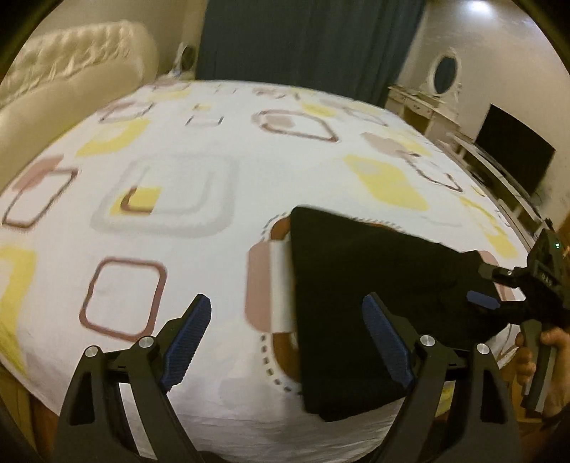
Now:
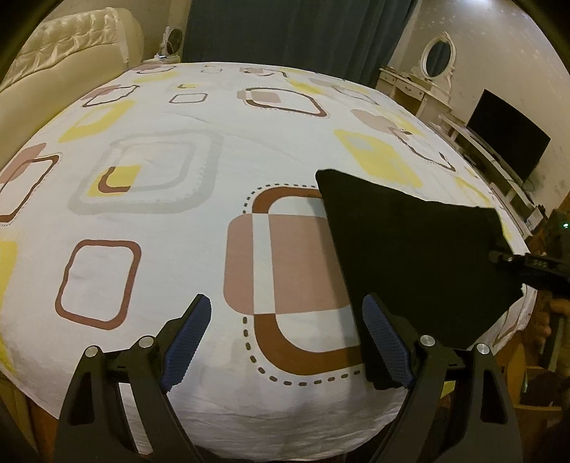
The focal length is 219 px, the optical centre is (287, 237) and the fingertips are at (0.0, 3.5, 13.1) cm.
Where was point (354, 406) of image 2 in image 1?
[359, 417]
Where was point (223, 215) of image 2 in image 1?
[242, 242]
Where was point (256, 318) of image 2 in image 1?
[273, 336]
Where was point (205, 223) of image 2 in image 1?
[226, 248]
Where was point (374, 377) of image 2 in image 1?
[378, 391]
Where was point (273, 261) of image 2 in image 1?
[289, 285]
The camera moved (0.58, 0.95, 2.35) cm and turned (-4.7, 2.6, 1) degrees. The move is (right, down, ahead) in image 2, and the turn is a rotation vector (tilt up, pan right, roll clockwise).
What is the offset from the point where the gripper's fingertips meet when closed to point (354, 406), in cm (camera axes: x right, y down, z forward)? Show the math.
In image 1: (359, 417)
Lens distortion: too large to triangulate
Estimated depth: about 13.8 cm
Right of the camera: about 5.7 cm
Down from the camera: about 14.5 cm
From the fingertips = (right, down, depth) - fingertips = (5.7, 14.5, 13.8) - (0.0, 3.5, 13.1) = (5.7, 11.0, 0.7) cm
If I closed now, would that point be between the fingertips? no
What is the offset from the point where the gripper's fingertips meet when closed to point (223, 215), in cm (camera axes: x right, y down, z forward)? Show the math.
In image 1: (242, 242)
Lens distortion: small
Without the rotation = (242, 242) rotated by (4.7, -2.6, -1) degrees = (231, 225)
Parallax in y = 225 - 215 = 10 px
Pixels from centre = 225 - 237 = -12 px
Depth = (focal length * move down - pixels from centre * move ahead) / parallax = (219 * 0.95 - (-12) * 2.35) / 10 = (208.05 - (-28.2)) / 10 = 236.25 / 10 = 23.6 cm
Right of the camera: about -7.2 cm
Down from the camera: about -2.4 cm
From the fingertips = (right, down, depth) - fingertips = (-7.2, -2.4, 23.6) - (0.0, 3.5, 13.1) = (-7.2, -5.9, 10.5) cm
If I closed now, would that point be between the fingertips? no
